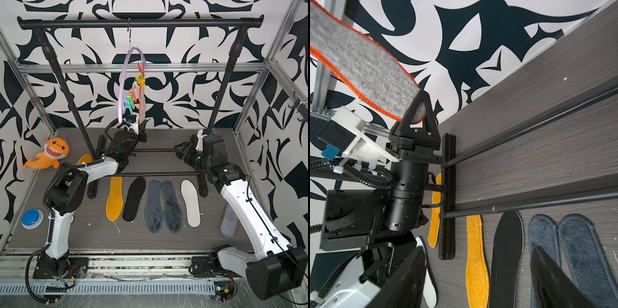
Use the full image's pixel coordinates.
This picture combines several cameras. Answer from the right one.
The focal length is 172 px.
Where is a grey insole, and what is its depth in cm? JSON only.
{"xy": [350, 61], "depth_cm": 21.8}
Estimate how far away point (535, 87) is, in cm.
43.3
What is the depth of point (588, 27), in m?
0.37
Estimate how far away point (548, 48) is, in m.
0.43
